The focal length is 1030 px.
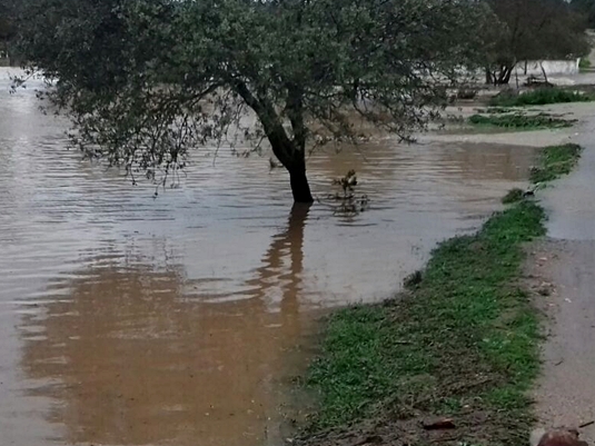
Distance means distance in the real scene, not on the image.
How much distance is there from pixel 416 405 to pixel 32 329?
15.9 ft

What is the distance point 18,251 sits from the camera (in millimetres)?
14771

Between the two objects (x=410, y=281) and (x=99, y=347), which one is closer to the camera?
(x=99, y=347)

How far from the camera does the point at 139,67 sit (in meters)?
15.3

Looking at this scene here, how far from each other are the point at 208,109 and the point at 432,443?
11.7 m

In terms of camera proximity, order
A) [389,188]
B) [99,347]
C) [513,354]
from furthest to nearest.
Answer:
[389,188]
[99,347]
[513,354]

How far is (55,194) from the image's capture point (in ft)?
68.0

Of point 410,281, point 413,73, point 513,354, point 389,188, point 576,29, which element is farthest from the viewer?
point 576,29

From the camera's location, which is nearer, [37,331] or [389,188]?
[37,331]

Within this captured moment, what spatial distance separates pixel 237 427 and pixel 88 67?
29.5 feet

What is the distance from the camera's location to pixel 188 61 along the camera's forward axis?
14.6 m

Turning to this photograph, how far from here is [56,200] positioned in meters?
19.8

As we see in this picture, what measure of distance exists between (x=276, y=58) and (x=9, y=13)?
21.7ft

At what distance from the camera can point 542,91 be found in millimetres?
45632

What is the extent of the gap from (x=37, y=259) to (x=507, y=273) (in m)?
6.52

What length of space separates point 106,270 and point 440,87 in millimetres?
6495

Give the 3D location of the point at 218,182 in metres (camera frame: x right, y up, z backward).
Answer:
(-1.73, 0.88, -22.45)

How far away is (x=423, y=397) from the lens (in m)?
7.76

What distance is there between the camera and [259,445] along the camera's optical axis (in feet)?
25.4

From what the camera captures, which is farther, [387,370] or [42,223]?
[42,223]

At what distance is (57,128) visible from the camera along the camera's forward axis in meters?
38.4

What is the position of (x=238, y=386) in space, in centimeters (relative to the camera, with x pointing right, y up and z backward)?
(-52, -145, -910)

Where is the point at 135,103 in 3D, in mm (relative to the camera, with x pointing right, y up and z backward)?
(-2506, 1842, -15724)
